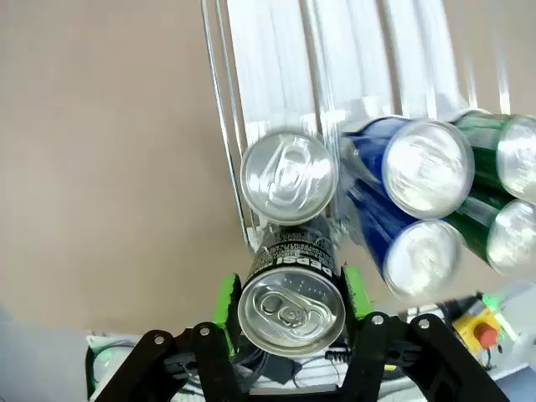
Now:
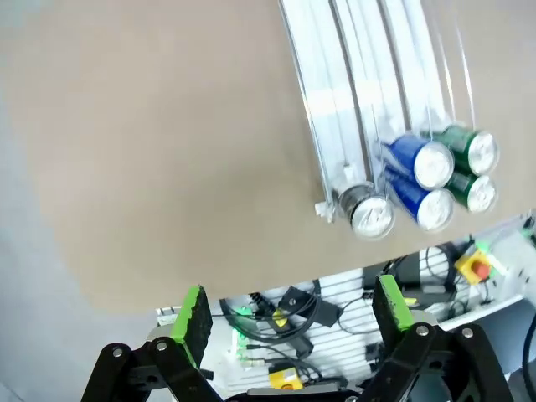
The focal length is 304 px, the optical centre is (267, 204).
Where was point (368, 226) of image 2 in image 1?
hidden
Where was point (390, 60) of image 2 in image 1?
[374, 19]
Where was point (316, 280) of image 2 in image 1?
hidden
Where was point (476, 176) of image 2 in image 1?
[510, 197]
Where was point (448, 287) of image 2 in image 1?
hidden
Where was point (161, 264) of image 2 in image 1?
[58, 276]
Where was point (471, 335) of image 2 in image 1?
on the gripper
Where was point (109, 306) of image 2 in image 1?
[17, 312]
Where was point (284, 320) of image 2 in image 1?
hidden
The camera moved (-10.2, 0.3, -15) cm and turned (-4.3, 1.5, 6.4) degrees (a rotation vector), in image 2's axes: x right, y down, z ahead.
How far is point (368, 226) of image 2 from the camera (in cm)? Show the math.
Match in image 1: hidden, so can't triangulate
Depth ~ 33.0 cm
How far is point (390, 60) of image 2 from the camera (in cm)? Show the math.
Match in image 1: (374, 19)
Lens distortion: too large to triangulate
Depth ~ 37.8 cm
